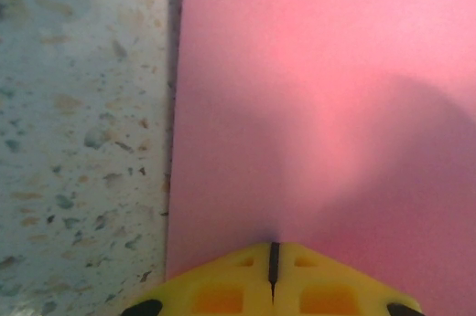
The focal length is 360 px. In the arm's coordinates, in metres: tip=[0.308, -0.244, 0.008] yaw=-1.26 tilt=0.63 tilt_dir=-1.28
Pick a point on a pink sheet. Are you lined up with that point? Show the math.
Pink sheet: at (336, 123)
Spot straight below the gripper: (269, 258)
Error right in the image ≈ 0.020 m
Error up in the image ≈ 0.034 m
Image right, in the arm's axes = (cos(yaw), sin(yaw)) = (cos(-1.26), sin(-1.26)) = (0.306, -0.952)
Image up, in the arm's axes = (-sin(yaw), cos(yaw)) = (0.952, 0.306)
Move = error right * image right + error up * image up = 0.020 * (0.306, -0.952) + 0.034 * (0.952, 0.306) = (0.038, -0.009) m
Goal = tip + move = (0.308, -0.244) + (0.038, -0.009) = (0.346, -0.253) m
Distance to move = sqrt(0.038^2 + (-0.009)^2) = 0.039 m
Lined up (within 0.02 m)? 0.039 >= 0.02, so no
